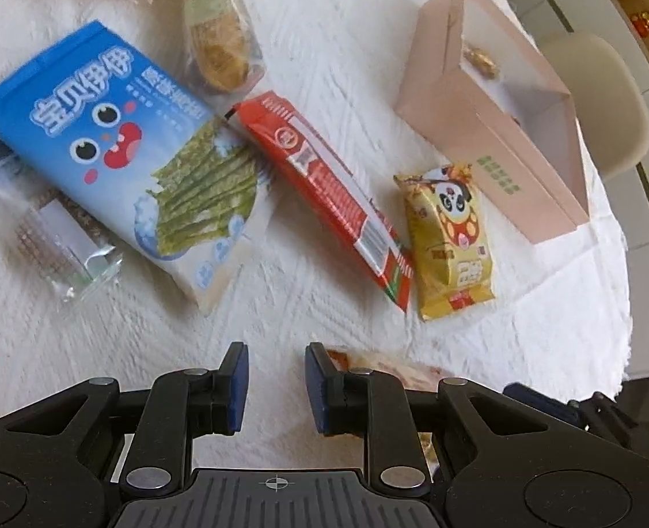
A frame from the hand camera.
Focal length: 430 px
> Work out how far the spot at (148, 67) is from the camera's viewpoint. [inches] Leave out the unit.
7.4
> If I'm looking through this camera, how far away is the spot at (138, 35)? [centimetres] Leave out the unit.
21.0
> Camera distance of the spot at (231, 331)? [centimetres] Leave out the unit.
20.0
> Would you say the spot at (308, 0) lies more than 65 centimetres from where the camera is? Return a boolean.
false
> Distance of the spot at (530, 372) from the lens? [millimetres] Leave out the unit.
338
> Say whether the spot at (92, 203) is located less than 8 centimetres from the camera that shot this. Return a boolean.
false
